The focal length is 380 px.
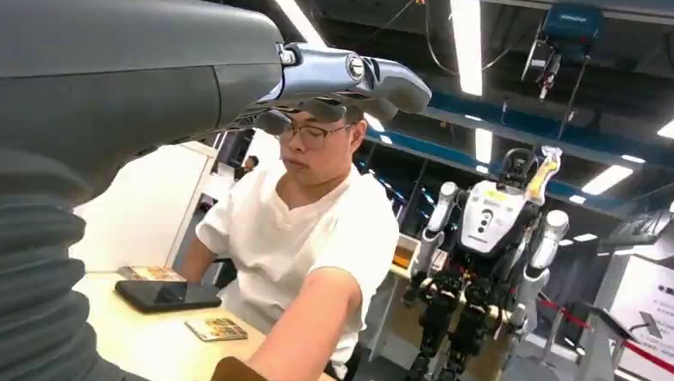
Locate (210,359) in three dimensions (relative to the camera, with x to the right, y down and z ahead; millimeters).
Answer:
(-160, 214, 462)

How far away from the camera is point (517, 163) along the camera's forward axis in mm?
2084

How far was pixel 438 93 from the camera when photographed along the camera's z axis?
466.7 cm

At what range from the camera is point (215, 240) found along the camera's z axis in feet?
3.448

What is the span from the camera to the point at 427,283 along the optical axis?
2.207 m

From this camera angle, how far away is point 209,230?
1.057 metres

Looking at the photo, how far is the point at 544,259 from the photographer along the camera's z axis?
1.800 meters

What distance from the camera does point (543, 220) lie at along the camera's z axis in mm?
1870

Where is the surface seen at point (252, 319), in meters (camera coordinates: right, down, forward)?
(-0.196, 0.300, 0.859)

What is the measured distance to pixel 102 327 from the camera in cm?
43.1

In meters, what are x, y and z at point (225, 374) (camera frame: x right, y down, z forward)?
(-0.063, 0.104, 0.206)

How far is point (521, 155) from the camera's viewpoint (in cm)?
209.2
